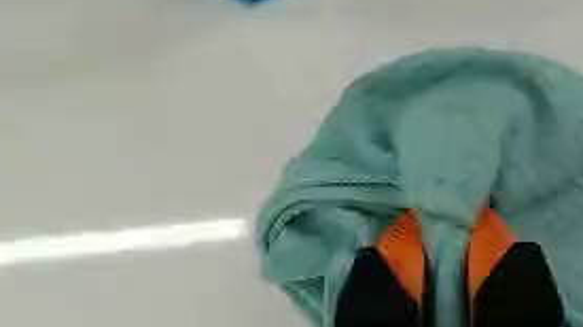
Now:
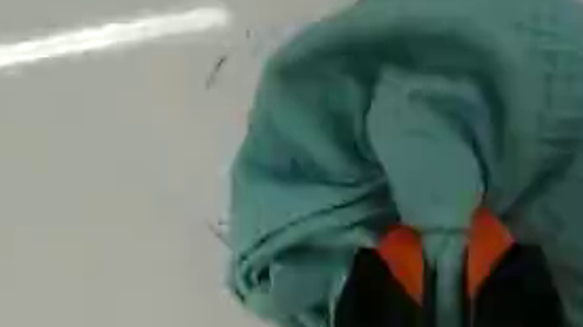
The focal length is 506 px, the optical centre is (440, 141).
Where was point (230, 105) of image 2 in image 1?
out of view
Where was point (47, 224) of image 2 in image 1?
out of view
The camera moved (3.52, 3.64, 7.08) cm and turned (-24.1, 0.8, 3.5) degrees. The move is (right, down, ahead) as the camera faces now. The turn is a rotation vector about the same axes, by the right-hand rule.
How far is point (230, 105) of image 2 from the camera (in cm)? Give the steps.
In image 1: out of view, so can't triangulate
Depth ≈ 23.0 cm
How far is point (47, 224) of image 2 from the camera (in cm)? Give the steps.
In image 1: out of view, so can't triangulate
Depth ≈ 23.5 cm
